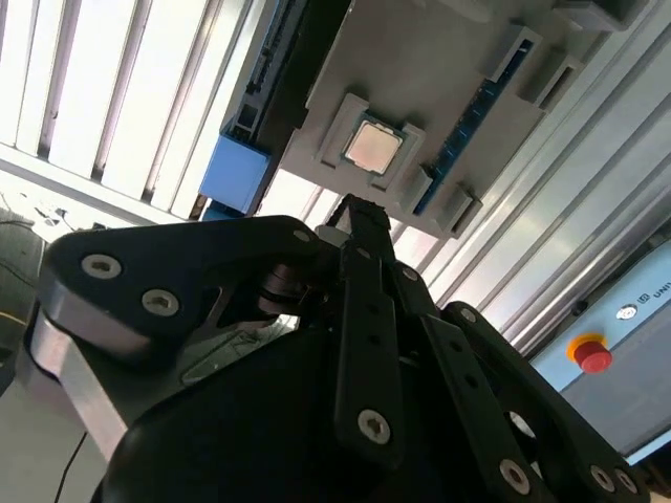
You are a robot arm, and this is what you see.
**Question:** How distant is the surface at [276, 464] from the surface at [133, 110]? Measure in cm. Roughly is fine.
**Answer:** Roughly 31 cm.

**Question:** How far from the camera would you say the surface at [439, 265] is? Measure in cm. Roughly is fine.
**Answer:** Roughly 38 cm.

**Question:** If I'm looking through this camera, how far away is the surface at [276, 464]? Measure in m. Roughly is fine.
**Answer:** Roughly 0.06 m.

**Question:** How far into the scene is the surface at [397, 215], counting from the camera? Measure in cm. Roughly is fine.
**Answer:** Roughly 34 cm.

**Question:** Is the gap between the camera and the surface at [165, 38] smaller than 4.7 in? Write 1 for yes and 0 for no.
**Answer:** 0

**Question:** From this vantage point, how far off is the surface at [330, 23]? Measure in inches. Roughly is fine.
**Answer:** Roughly 6 in.

